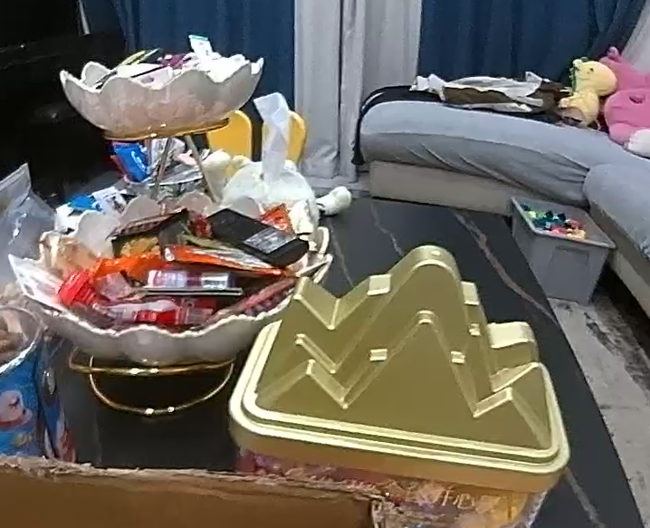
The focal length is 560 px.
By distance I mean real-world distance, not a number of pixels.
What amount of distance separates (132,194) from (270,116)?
0.226 m

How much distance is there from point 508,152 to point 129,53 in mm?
1739

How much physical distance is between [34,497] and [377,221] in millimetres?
764

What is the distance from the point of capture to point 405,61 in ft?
8.059

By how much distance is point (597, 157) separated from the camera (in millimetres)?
1718

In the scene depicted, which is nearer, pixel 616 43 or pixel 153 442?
pixel 153 442

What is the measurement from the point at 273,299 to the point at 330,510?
24.8 centimetres

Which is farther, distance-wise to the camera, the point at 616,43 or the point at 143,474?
the point at 616,43

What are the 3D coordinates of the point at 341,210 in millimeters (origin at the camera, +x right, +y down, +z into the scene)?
(29, -91, 945)

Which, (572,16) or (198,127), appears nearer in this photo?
(198,127)

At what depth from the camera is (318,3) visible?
231.2 centimetres

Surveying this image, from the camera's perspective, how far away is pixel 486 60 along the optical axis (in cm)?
241.6

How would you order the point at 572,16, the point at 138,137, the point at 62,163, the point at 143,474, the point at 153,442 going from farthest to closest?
the point at 572,16, the point at 62,163, the point at 138,137, the point at 153,442, the point at 143,474

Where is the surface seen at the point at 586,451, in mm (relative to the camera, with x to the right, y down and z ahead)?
(243, 155, 450)

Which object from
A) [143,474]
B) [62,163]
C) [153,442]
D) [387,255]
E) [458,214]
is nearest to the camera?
[143,474]

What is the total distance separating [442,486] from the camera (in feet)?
1.000

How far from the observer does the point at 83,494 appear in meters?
0.204

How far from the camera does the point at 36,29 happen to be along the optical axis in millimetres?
2130

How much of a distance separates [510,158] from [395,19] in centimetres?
104.3

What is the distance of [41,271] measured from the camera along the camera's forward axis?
462mm

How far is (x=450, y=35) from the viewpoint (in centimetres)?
238.8

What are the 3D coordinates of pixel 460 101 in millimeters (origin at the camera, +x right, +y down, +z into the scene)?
(490, -604, 1938)

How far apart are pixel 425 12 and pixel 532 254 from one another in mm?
1370
